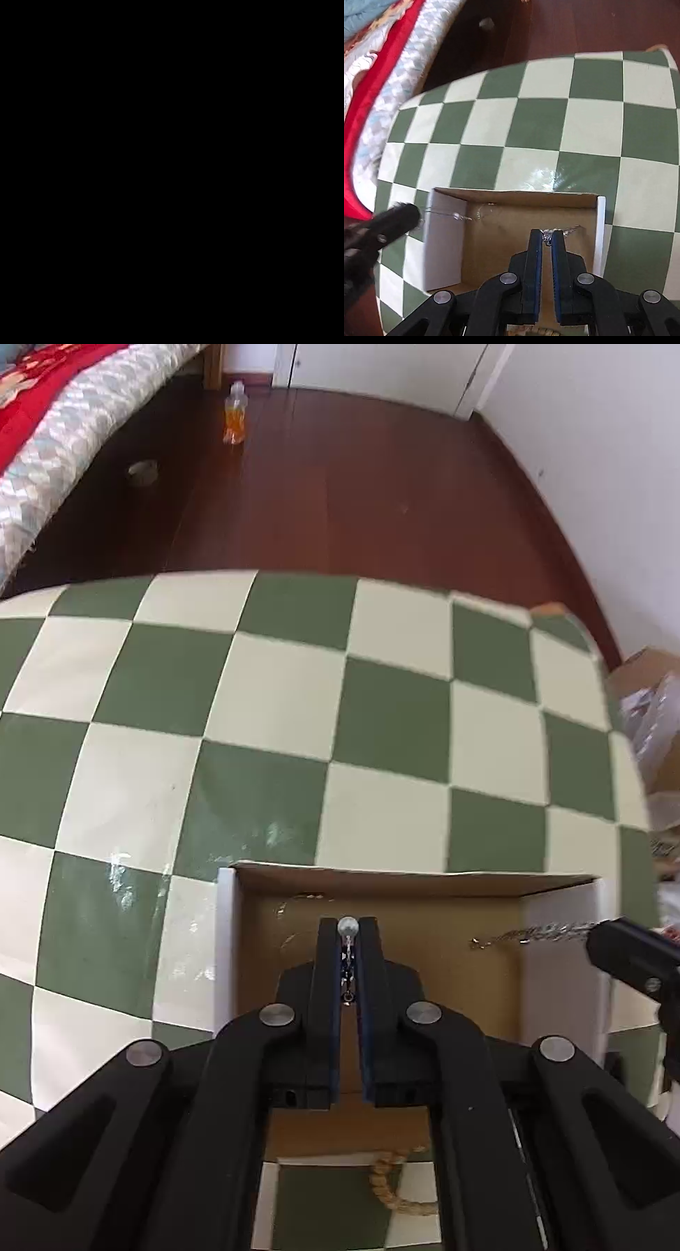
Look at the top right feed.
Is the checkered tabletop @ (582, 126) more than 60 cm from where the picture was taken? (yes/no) no
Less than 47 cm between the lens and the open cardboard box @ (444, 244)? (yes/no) yes
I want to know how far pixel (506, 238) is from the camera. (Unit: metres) 0.244
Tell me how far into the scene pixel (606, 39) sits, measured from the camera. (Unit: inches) 31.1
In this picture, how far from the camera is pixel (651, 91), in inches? 9.0
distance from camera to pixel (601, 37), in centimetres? 80.3
